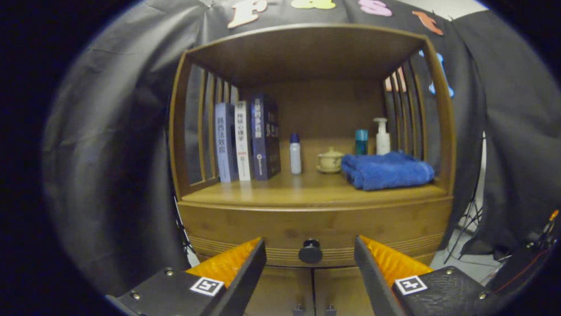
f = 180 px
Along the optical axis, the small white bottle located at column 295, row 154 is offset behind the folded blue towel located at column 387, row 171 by 250 mm.
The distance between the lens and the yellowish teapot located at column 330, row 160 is 500 mm.
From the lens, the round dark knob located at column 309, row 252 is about 219 mm away.
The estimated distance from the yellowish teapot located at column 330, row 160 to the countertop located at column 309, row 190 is 184 mm.
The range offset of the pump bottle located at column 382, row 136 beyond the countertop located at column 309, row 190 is 139 mm.
